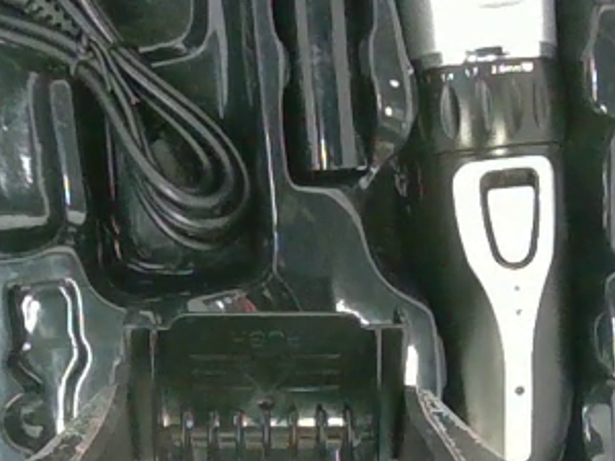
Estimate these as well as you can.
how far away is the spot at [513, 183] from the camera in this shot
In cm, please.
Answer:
18.9
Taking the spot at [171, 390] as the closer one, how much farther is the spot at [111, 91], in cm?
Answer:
5.3
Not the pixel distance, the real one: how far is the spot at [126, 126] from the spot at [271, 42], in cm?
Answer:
3.9
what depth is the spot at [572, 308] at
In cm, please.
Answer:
19.6
